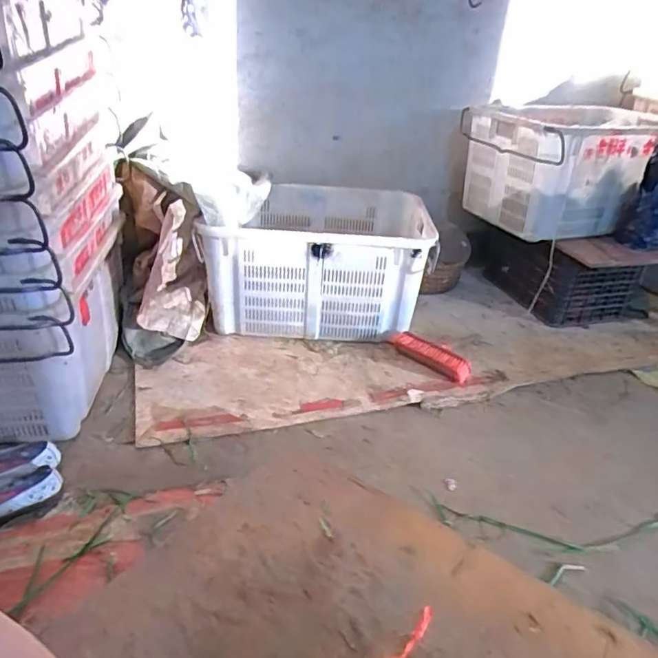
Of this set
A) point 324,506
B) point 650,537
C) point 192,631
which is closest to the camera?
point 192,631

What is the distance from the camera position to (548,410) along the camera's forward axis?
4.677 ft

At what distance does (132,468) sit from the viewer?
118.7 centimetres

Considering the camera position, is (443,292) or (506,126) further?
(443,292)

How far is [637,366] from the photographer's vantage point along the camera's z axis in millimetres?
1634

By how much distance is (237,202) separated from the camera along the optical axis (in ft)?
5.773

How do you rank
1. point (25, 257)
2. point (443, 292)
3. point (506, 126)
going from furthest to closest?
point (443, 292) > point (506, 126) > point (25, 257)

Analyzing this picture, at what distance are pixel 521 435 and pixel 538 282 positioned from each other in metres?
0.757

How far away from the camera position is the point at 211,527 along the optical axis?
0.622 meters

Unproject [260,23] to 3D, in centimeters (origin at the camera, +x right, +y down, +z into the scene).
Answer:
(-20.6, -91.9, 160.4)

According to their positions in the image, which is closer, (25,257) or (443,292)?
(25,257)

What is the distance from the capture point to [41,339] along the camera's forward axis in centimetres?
106.6

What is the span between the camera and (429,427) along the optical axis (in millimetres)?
1333

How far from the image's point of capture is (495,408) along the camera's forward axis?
4.678 ft

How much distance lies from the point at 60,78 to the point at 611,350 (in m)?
1.707

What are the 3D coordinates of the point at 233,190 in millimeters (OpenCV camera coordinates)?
(-312, -452, 1748)

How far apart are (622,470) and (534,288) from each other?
84.4 cm

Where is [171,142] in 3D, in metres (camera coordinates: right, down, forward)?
(-0.492, -0.580, 1.662)

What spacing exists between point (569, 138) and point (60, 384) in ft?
4.936

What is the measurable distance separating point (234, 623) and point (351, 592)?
122mm

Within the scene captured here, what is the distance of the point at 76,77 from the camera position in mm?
1194

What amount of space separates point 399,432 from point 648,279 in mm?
1321

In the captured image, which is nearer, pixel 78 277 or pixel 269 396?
pixel 78 277
